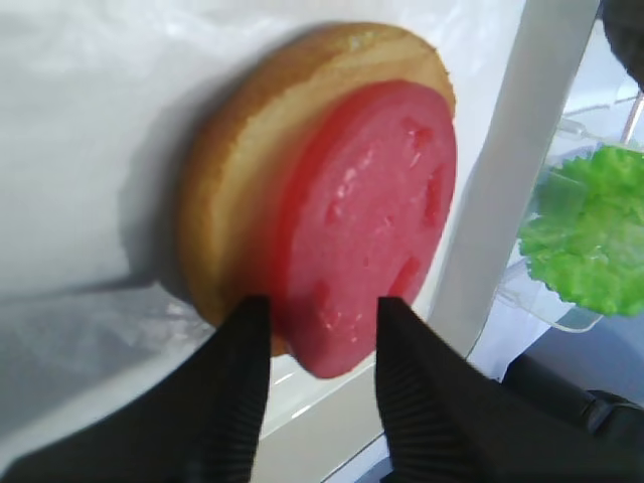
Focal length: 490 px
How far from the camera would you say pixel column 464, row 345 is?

0.254 m

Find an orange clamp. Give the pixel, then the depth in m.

not visible

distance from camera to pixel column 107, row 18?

0.090 m

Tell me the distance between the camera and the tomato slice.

0.128 m

